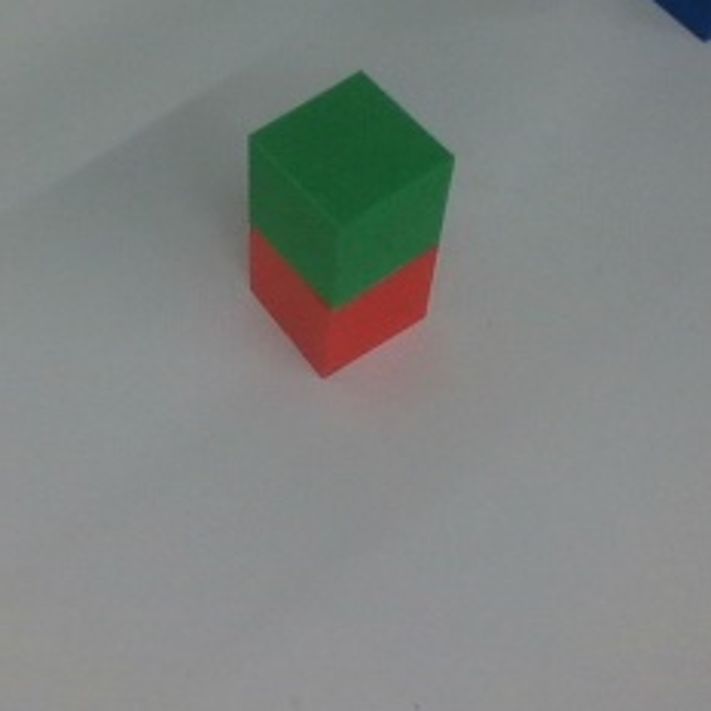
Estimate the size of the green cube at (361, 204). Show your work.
True size ~ 6.7 cm
Edge pixels: (299, 107), (401, 266)
Size in pixels = sqrt((401 - 299)**2 + (266 - 107)**2) = 189 px
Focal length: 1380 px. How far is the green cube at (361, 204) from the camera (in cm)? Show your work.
Depth = focal length * true size / size in pixels = 1380 * 6.7 / 189 = 48.9 cm
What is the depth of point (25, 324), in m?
0.520
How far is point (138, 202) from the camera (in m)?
0.556
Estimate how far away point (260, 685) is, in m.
0.448
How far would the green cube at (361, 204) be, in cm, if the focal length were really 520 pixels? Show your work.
Depth = focal length * true size / size in pixels = 520 * 6.7 / 189 = 18.4 cm
